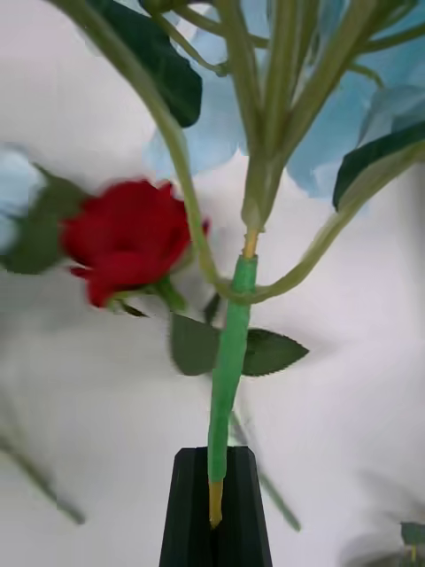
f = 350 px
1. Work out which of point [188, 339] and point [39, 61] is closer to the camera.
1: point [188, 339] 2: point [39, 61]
1
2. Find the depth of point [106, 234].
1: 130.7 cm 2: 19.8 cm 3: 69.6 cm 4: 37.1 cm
2
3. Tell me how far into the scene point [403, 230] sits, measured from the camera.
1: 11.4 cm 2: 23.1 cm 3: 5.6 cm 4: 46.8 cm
2
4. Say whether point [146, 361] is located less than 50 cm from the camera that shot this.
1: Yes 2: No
1
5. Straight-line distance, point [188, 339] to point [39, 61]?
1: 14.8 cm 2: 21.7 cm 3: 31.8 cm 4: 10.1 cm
2
